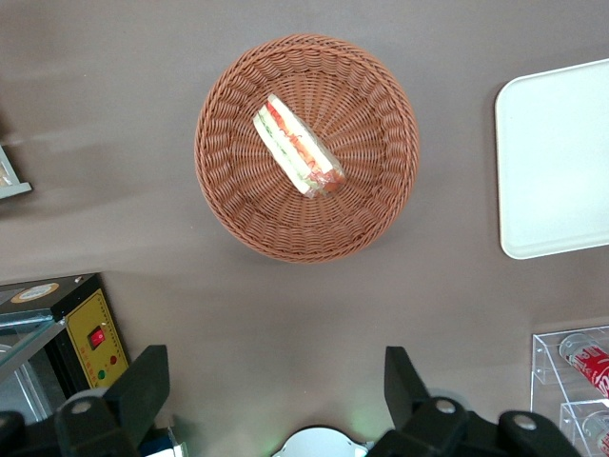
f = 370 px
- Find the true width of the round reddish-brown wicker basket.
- I'd say 29.0 centimetres.
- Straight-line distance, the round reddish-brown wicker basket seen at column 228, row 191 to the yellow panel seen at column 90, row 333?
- Roughly 30.8 centimetres in a straight line.
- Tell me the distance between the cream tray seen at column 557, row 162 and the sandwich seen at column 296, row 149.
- roughly 38.5 centimetres
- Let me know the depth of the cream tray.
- Maybe 52.9 centimetres.
